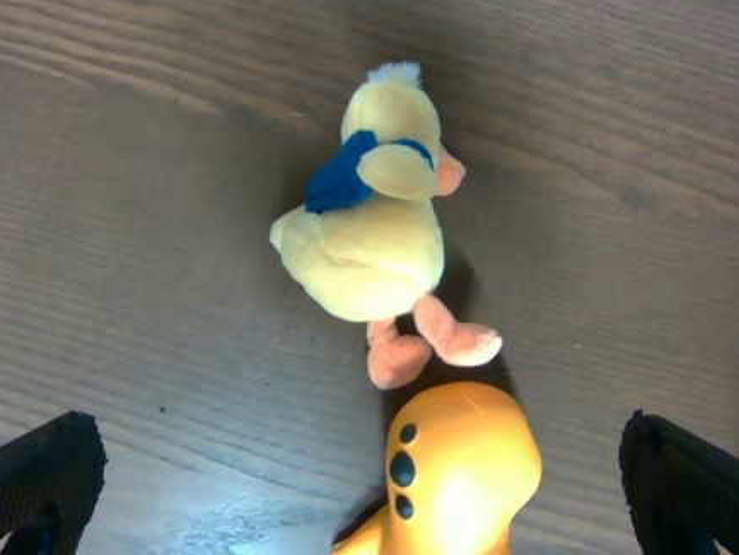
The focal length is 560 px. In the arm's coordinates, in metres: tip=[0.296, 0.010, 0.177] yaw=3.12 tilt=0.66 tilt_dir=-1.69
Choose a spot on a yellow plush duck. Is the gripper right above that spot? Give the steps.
Yellow plush duck: pixel (357, 241)
Spot straight below the gripper: (323, 388)
Offset right in the image ≈ 0.011 m
Offset up in the image ≈ 0.061 m
Image right, in the arm's axes = (cos(yaw), sin(yaw)) = (cos(3.12), sin(3.12)) = (-1.000, 0.022)
Image up, in the arm's axes = (-sin(yaw), cos(yaw)) = (-0.022, -1.000)
Move = offset right * image right + offset up * image up = 0.011 * (-1.000, 0.022) + 0.061 * (-0.022, -1.000) = (-0.012, -0.061) m
Target = tip + move = (0.296, 0.010) + (-0.012, -0.061) = (0.284, -0.051) m
Distance to move = sqrt((-0.012)^2 + (-0.061)^2) = 0.062 m
Lined up (within 0.02 m)? 0.062 >= 0.02, so no
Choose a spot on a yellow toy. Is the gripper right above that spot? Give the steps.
Yellow toy: pixel (463, 455)
Spot straight below the gripper: (323, 388)
Offset right in the image ≈ 0.055 m
Offset up in the image ≈ -0.023 m
Image right, in the arm's axes = (cos(yaw), sin(yaw)) = (cos(3.12), sin(3.12)) = (-1.000, 0.022)
Image up, in the arm's axes = (-sin(yaw), cos(yaw)) = (-0.022, -1.000)
Move = offset right * image right + offset up * image up = 0.055 * (-1.000, 0.022) + (-0.023) * (-0.022, -1.000) = (-0.054, 0.024) m
Target = tip + move = (0.296, 0.010) + (-0.054, 0.024) = (0.242, 0.034) m
Distance to move = sqrt((-0.054)^2 + 0.024^2) = 0.059 m
Lined up (within 0.02 m)? 0.059 >= 0.02, so no
